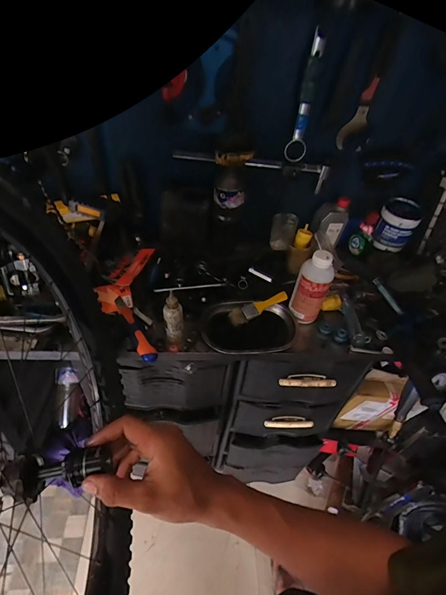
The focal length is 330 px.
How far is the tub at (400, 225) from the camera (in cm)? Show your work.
Opposite edges: (407, 198), (387, 252)
True size across the line of sight ≈ 15.6 cm
Apparent size = √((407 − 387)² + (252 − 198)²) = 58 px
Depth = focal length × true size / apparent size = 330 × 15.6 / 58 = 88.8 cm
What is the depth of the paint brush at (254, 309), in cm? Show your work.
Opposite edges: (229, 319), (287, 297)
True size across the line of sight ≈ 15.0 cm
Apparent size = √((287 − 229)² + (319 − 297)²) = 62 px
Depth = focal length × true size / apparent size = 330 × 15.0 / 62 = 79.8 cm
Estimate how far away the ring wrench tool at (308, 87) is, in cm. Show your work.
Opposite edges: (324, 35), (290, 164)
True size across the line of sight ≈ 29.2 cm
Apparent size = √((324 − 290)² + (164 − 35)²) = 133 px
Depth = focal length × true size / apparent size = 330 × 29.2 / 133 = 72.5 cm
